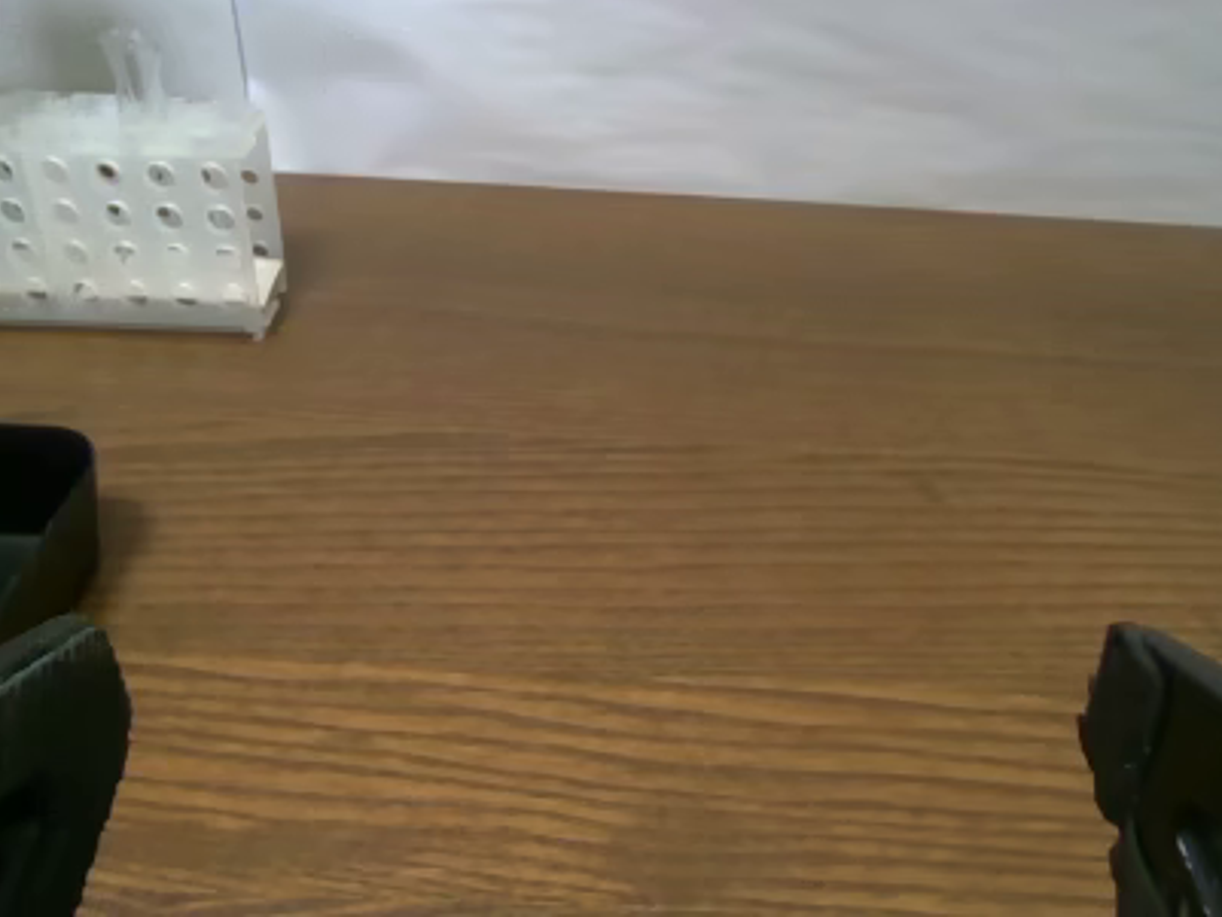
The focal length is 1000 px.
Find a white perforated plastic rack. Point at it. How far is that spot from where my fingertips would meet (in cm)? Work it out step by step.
Where the fingertips would meet: pixel (605, 684), depth ≈ 9.9 cm
White perforated plastic rack: pixel (53, 211), depth ≈ 43.4 cm
Forward = object depth − fingertip depth = 43.4 − 9.9 = 33.5 cm
Right of the fingertips ≈ -24.0 cm
Down from the fingertips ≈ -10.3 cm
Straight-line distance = √(forward² + right² + down²) = √(33.5² + (-24.0)² + (-10.3)²) = 42.5 cm
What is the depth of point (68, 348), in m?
0.448
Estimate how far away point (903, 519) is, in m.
0.382
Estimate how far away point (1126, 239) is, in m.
0.615
